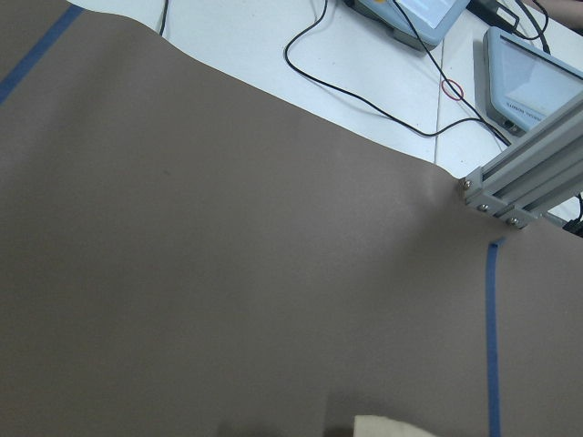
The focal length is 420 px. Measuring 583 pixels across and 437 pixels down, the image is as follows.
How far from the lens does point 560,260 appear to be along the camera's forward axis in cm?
40.3

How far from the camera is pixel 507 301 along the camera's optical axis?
1.170ft

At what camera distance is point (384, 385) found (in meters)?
0.285

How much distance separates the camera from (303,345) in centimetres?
27.8

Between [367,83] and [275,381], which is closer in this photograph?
[275,381]

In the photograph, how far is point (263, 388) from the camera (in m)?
0.257

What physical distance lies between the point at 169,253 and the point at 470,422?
0.777ft

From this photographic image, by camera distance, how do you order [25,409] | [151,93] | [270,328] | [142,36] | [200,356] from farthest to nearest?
1. [142,36]
2. [151,93]
3. [270,328]
4. [200,356]
5. [25,409]

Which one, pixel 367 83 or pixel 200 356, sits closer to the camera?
pixel 200 356

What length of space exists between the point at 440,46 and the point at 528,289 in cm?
49.0

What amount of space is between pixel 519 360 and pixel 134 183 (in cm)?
32.0

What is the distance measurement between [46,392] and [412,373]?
225mm

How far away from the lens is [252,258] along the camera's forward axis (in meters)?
0.294

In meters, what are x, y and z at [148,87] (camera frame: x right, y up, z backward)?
(-0.111, 0.103, -0.328)

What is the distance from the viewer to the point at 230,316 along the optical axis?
0.270 m

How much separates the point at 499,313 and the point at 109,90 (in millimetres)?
353

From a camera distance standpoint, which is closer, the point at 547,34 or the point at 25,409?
the point at 25,409

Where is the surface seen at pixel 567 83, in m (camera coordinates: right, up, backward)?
(0.495, 0.247, -0.756)

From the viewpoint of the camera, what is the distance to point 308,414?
259 millimetres

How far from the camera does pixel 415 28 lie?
2.125 feet

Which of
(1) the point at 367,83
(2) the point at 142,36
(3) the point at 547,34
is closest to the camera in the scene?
(2) the point at 142,36

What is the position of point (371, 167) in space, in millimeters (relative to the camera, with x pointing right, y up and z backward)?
(69, 47, -372)

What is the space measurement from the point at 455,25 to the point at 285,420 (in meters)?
0.756
